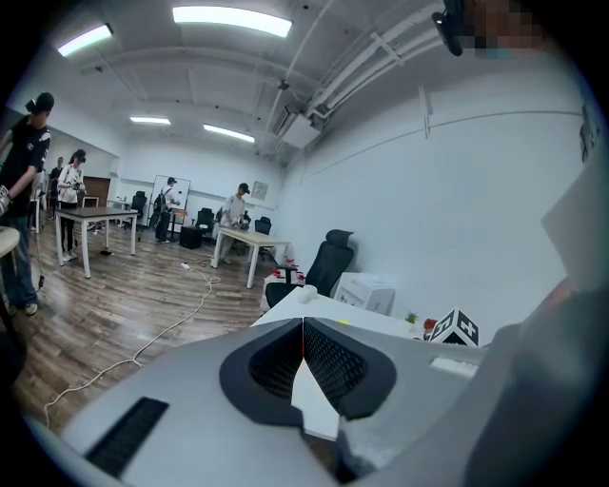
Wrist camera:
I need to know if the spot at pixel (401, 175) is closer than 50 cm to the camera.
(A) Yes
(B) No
(B) No
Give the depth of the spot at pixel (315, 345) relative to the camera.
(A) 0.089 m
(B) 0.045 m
(A) 0.089 m
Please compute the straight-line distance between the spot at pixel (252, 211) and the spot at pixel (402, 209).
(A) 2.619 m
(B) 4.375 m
(B) 4.375 m
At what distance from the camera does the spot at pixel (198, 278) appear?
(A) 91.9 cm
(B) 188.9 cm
(B) 188.9 cm
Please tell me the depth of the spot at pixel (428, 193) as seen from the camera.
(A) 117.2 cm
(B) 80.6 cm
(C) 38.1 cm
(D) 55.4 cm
(B) 80.6 cm
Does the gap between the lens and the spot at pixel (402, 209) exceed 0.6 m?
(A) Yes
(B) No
(A) Yes
